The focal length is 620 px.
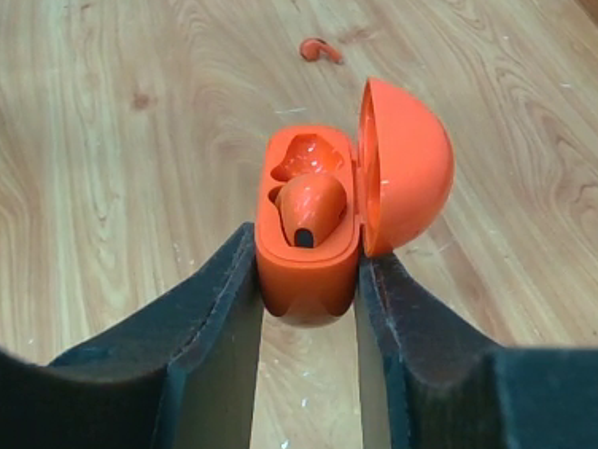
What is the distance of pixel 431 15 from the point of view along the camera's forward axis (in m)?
0.483

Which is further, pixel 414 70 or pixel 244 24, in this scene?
pixel 244 24

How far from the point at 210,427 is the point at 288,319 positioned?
0.134 feet

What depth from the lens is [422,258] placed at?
1.147 ft

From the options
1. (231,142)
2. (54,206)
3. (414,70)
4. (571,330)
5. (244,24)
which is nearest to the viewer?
(571,330)

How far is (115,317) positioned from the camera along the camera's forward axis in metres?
0.335

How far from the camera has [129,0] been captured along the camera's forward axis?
1.646 ft

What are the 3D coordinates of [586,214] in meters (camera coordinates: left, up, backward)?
(-0.173, 0.006, -0.364)

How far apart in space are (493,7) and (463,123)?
14.4 cm

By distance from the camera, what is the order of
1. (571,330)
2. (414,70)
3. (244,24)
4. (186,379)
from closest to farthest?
(186,379), (571,330), (414,70), (244,24)

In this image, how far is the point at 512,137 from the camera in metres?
0.402

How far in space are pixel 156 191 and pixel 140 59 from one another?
13.1 cm

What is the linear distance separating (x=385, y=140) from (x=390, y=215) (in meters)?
0.014

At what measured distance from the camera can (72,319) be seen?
33.5 centimetres

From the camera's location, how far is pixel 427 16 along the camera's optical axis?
48.3cm

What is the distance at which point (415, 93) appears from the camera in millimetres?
429

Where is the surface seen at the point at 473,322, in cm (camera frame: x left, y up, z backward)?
(-9.2, -5.1, -32.6)

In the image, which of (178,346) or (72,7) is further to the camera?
(72,7)

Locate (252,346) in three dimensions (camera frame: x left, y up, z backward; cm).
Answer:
(0.9, -2.3, -12.5)

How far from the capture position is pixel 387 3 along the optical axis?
0.493m

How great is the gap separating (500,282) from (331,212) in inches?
9.65

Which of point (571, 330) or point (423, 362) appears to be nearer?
point (423, 362)

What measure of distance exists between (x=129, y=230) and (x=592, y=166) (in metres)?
0.290
